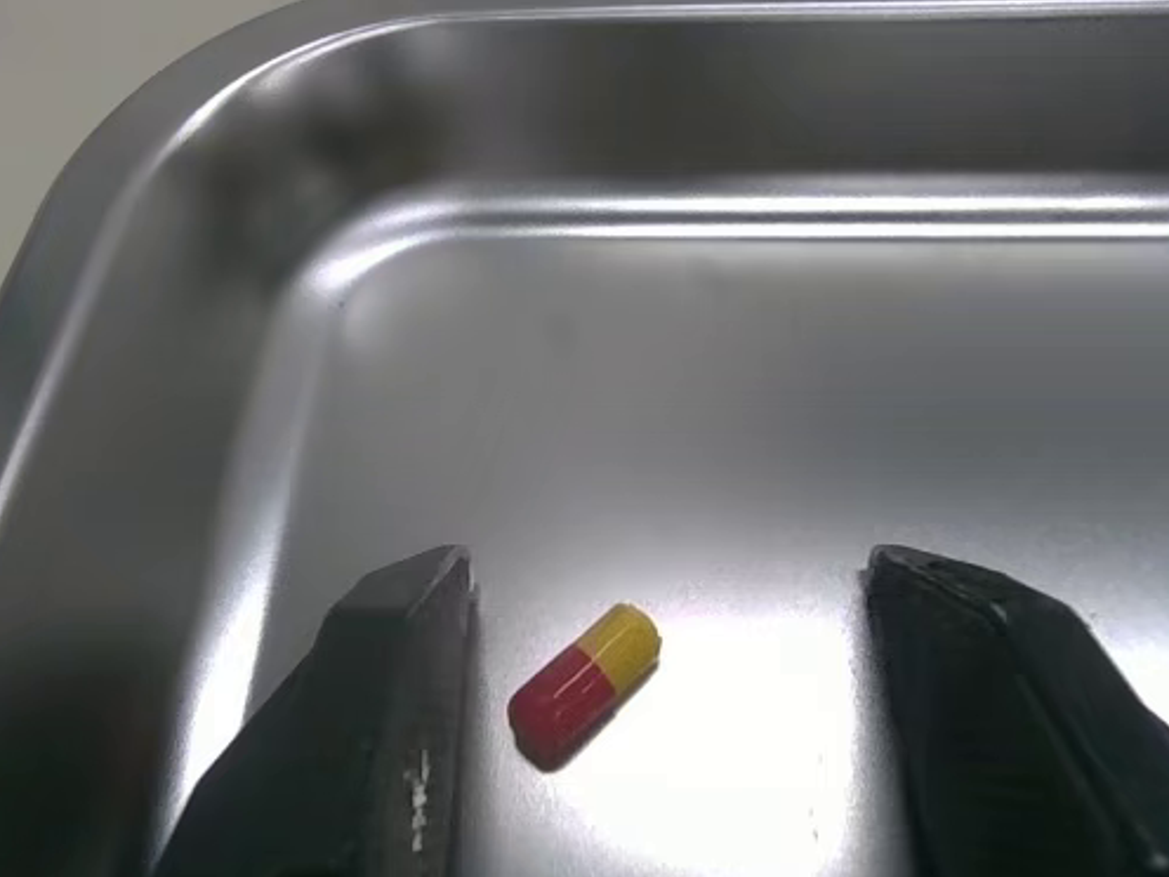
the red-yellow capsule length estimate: 0.7 inches
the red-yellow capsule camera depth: 3.7 inches
